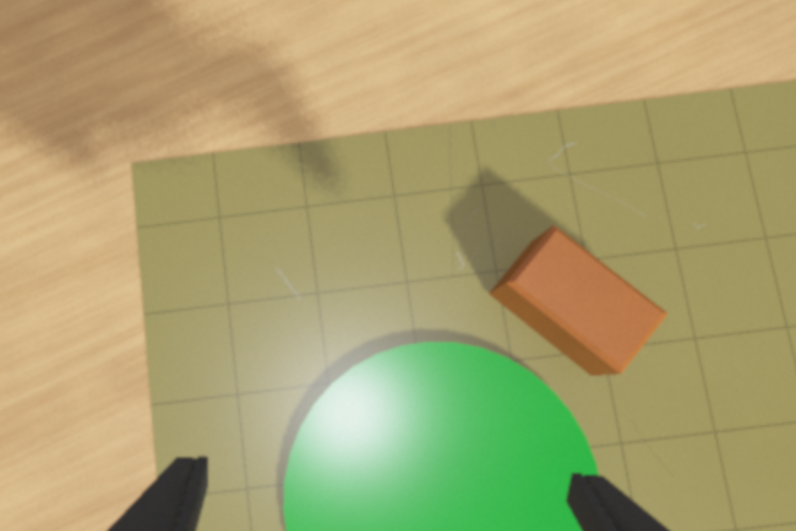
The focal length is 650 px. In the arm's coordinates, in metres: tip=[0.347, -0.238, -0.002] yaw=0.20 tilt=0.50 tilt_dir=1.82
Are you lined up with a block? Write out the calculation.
Block: at (578, 304)
Where the gripper would land: (365, 446)
Error right in the image ≈ 0.058 m
Error up in the image ≈ 0.043 m
Image right, in the arm's axes = (cos(yaw), sin(yaw)) = (cos(0.20), sin(0.20)) = (0.980, 0.199)
Image up, in the arm's axes = (-sin(yaw), cos(yaw)) = (-0.199, 0.980)
Move = error right · image right + error up · image up = 0.058 · (0.980, 0.199) + 0.043 · (-0.199, 0.980) = (0.048, 0.054) m
New position = tip + move = (0.347, -0.238) + (0.048, 0.054) = (0.395, -0.184) m
Distance to move = √(0.048² + 0.054²) = 0.072 m
Lined up (within 0.02 m)? 0.072 ≥ 0.02, so no
